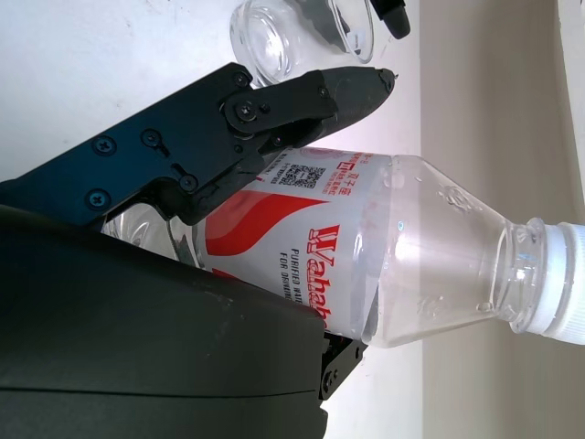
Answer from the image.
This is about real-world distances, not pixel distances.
the spot at pixel (93, 176) → the spot at pixel (121, 148) length	8 mm
the spot at pixel (121, 148) depth estimate	62 mm
the spot at pixel (95, 204) range from camera	59 mm
depth reading for the spot at pixel (192, 172)	68 mm
lens-to-spot at pixel (163, 105) distance	67 mm
the spot at pixel (126, 165) depth value	62 mm
the spot at pixel (93, 176) z-depth	59 mm
the spot at pixel (184, 154) z-depth	67 mm
